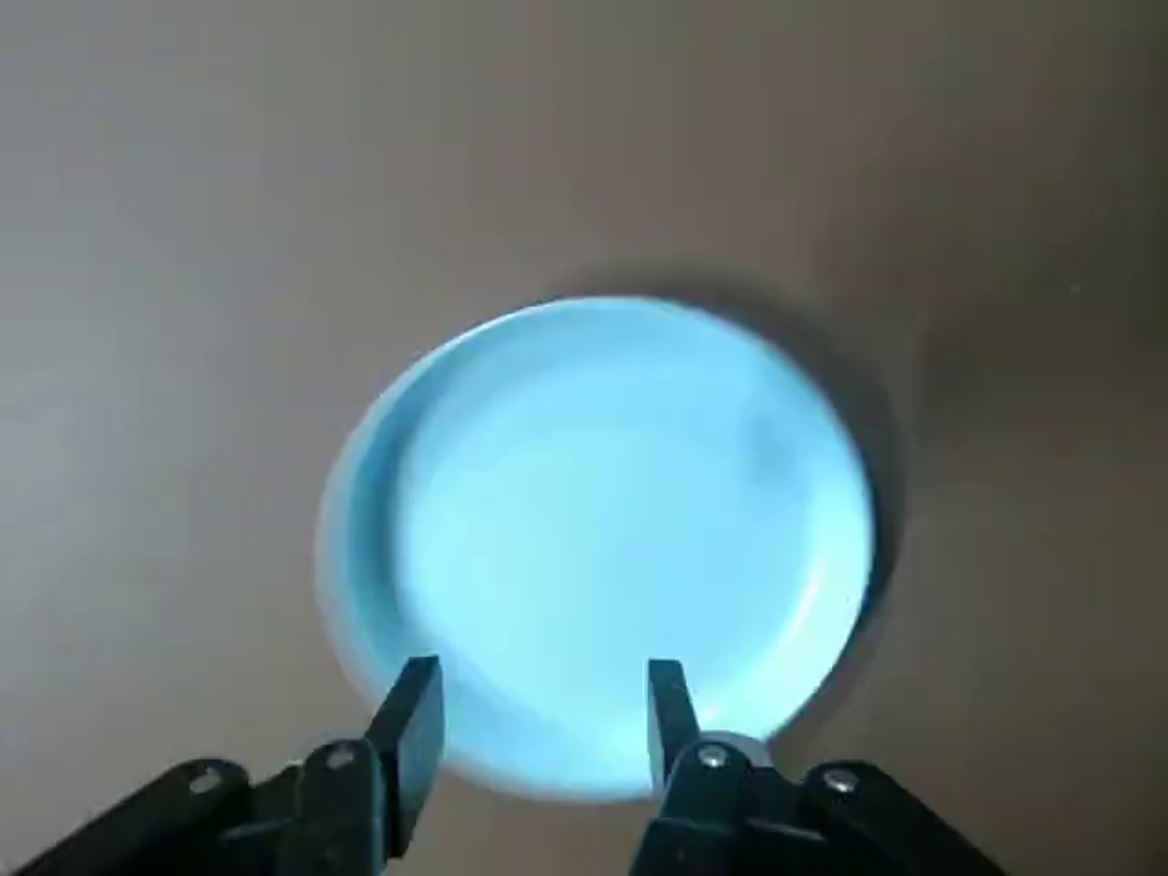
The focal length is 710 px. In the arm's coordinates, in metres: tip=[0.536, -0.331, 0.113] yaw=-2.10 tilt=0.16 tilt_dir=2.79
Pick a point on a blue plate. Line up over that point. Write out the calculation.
Blue plate: pixel (606, 484)
Where the gripper would land: (555, 514)
Gap right in the picture ≈ 0.019 m
Gap up in the picture ≈ 0.011 m
Picture right, in the arm's axes = (cos(yaw), sin(yaw)) = (cos(-2.10), sin(-2.10)) = (-0.505, -0.863)
Picture up, in the arm's axes = (-sin(yaw), cos(yaw)) = (0.863, -0.505)
Move = gap right * picture right + gap up * picture up = 0.019 * (-0.505, -0.863) + 0.011 * (0.863, -0.505) = (0.000, -0.022) m
Goal = tip + move = (0.536, -0.331) + (0.000, -0.022) = (0.536, -0.353) m
Length of the move = sqrt(0.000^2 + (-0.022)^2) = 0.022 m
Lined up to begin with (within 0.02 m)? 0.022 >= 0.02, so no
